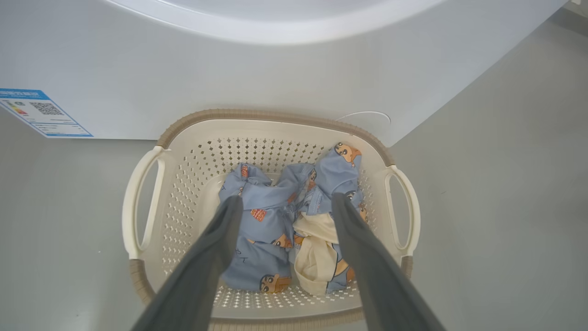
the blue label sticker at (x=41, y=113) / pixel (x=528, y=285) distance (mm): 860
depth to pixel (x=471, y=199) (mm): 481
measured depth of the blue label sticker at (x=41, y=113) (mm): 261
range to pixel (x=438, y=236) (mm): 426
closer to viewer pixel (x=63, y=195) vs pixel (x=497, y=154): pixel (x=63, y=195)
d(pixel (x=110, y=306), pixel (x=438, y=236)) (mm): 535
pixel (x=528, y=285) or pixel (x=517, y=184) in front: pixel (x=528, y=285)
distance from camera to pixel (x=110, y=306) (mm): 278
